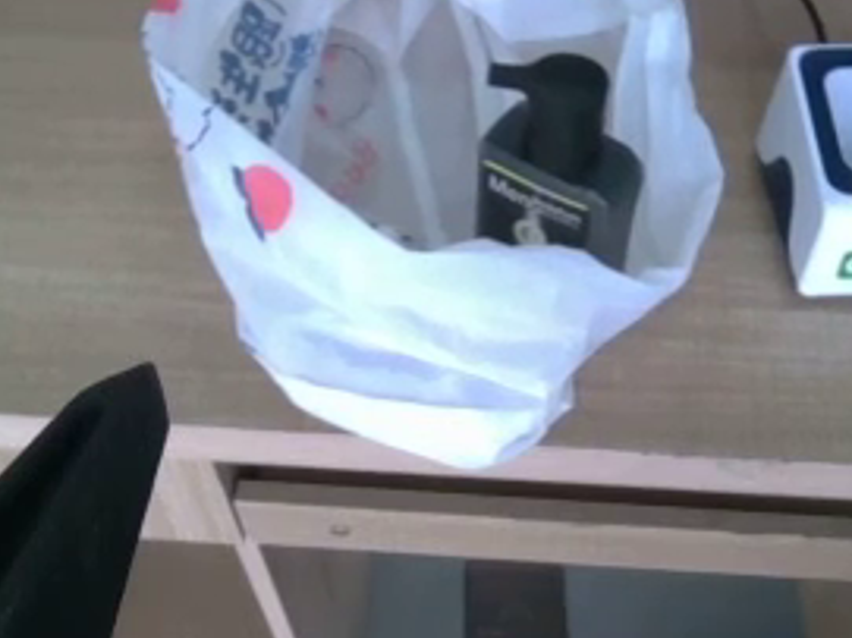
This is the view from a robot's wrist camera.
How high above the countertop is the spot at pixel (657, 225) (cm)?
4.5 centimetres
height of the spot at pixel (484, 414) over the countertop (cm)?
3.8 centimetres
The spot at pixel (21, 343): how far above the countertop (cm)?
0.0 centimetres
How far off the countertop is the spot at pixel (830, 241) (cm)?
3.9 centimetres
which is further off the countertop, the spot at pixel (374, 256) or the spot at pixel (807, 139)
the spot at pixel (374, 256)
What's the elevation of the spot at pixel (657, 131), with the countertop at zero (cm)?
5.9 centimetres
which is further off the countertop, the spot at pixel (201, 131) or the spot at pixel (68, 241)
the spot at pixel (201, 131)
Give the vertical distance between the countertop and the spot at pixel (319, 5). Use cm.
4.1 centimetres
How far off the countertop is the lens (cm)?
38.9 centimetres
